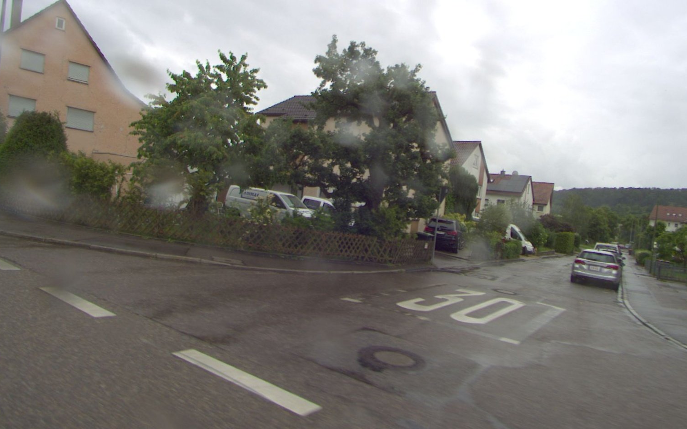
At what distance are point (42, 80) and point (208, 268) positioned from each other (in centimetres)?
2219

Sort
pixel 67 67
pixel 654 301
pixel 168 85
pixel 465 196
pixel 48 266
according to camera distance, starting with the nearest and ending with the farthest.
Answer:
1. pixel 48 266
2. pixel 654 301
3. pixel 168 85
4. pixel 67 67
5. pixel 465 196

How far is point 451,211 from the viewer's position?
33.8 metres

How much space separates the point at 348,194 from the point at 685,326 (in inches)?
382

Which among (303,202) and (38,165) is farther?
(303,202)

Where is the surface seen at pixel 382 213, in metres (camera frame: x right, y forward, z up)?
(1.30, 15.04, 0.03)

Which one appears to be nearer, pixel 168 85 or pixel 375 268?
pixel 375 268

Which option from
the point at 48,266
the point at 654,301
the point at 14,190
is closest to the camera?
the point at 48,266

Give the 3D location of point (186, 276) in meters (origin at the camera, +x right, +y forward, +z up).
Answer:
(-2.99, 8.50, -1.14)

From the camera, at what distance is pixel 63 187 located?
13.0 meters

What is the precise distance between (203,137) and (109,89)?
16.1 meters

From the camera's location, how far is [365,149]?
567 inches

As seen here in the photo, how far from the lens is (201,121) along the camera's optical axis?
17.0 meters

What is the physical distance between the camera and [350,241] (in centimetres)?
1467

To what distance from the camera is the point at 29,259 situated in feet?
26.2

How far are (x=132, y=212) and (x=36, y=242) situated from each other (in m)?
2.47

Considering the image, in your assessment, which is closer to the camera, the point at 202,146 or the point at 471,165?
the point at 202,146

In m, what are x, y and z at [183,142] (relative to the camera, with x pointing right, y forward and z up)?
(-5.01, 13.98, 2.15)

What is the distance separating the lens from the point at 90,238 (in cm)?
1095

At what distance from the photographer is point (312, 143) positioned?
13.5 metres

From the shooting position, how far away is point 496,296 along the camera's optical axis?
11259mm

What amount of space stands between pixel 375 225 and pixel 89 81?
21.7 meters

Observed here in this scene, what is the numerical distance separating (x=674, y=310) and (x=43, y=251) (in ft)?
55.9
